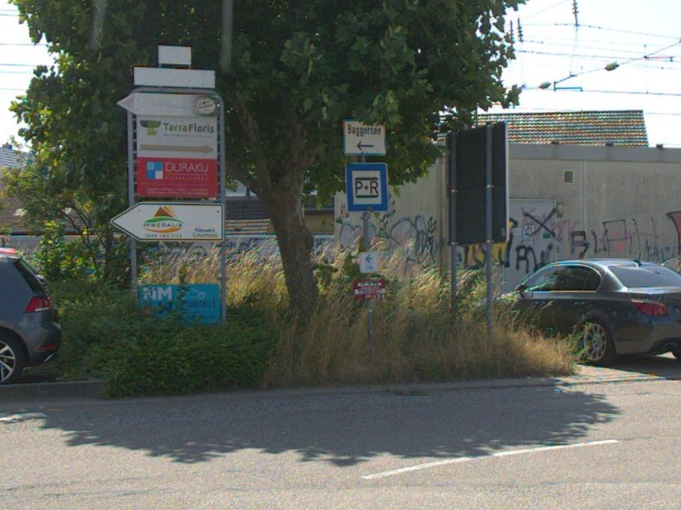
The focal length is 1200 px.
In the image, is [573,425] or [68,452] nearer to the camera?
[68,452]

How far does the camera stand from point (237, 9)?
16.2 metres

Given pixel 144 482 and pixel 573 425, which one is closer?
pixel 144 482

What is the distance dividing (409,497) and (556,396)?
222 inches

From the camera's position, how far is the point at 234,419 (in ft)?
37.5

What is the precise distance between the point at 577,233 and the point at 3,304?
1394 cm

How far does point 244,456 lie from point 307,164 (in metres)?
7.68

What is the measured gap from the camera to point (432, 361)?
48.5ft

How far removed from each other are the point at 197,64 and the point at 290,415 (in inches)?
212

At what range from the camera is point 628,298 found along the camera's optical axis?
16.4 m

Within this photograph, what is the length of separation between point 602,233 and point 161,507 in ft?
58.9

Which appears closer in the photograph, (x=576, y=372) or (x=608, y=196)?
(x=576, y=372)

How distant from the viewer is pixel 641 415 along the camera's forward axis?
467 inches

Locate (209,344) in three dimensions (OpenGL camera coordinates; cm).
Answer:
(-149, -97, -1365)

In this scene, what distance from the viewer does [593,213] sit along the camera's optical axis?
2421cm

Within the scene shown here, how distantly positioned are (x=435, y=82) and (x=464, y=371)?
3.43 m

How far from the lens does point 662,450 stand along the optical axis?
32.8ft

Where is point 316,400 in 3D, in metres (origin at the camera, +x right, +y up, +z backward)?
(-0.25, -1.48, -12.82)

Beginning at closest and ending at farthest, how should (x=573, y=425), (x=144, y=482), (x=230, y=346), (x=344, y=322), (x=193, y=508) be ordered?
(x=193, y=508)
(x=144, y=482)
(x=573, y=425)
(x=230, y=346)
(x=344, y=322)

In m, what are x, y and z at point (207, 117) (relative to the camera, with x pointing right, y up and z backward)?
(-1.62, 1.60, -14.70)

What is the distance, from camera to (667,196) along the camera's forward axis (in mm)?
24861

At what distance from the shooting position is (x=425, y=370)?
14.7 meters

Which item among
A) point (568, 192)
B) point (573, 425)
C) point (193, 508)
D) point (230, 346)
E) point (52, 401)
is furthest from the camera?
point (568, 192)
